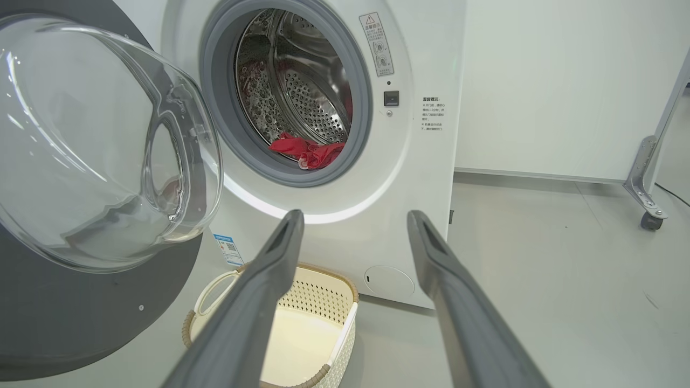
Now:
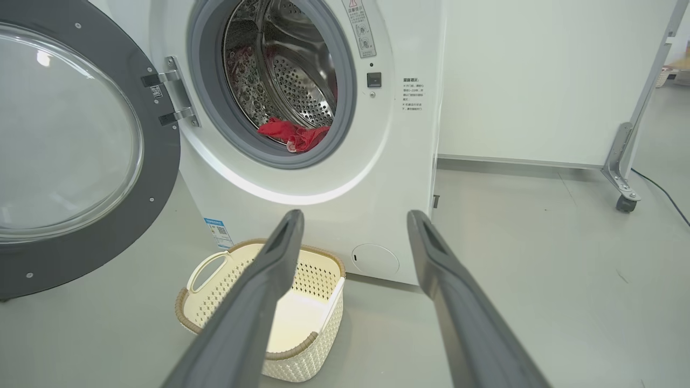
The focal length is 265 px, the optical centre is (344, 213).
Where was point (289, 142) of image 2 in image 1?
[301, 159]
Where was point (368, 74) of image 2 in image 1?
[385, 93]
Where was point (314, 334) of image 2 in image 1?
[326, 367]
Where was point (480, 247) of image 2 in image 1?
[498, 266]
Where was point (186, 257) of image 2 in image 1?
[194, 272]
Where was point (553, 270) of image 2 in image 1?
[577, 293]
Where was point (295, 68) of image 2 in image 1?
[306, 82]
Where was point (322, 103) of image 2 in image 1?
[334, 117]
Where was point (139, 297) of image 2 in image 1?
hidden
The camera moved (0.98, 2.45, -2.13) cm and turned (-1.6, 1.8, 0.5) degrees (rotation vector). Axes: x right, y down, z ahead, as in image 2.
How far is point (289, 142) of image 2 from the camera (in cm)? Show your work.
In image 1: (301, 159)
Lens distortion: small
Without the rotation = (301, 159) rotated by (1.6, -1.8, -0.5) degrees = (292, 151)
Shift in y = 151 - 142 = 9 px, too small to triangulate
Estimated depth ~ 57.6 cm
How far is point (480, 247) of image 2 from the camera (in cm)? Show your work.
In image 1: (498, 266)
Lens distortion: small
Without the rotation = (498, 266) rotated by (1.6, -1.8, -0.5) degrees = (487, 256)
Shift in y = 256 - 247 = 9 px, too small to triangulate
Estimated depth ~ 74.1 cm
